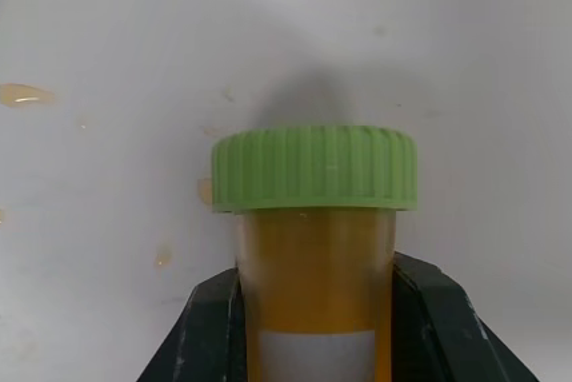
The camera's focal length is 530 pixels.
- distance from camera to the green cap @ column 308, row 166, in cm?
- around 7.8 centimetres
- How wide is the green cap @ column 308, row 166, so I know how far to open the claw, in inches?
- around 0.5 inches
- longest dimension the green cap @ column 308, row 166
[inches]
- around 1.3 inches
